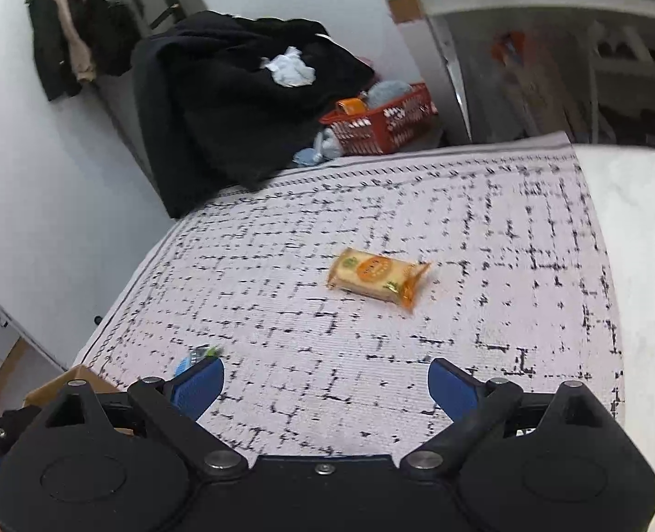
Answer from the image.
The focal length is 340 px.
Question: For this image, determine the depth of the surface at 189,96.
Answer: It's 49 cm away.

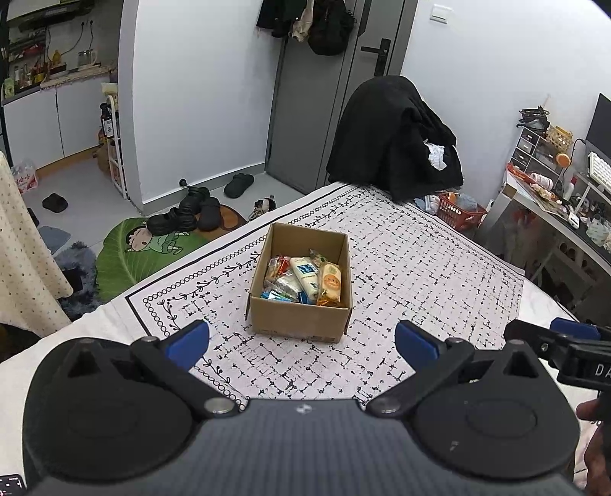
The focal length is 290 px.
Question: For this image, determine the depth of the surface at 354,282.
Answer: It's 58 cm away.

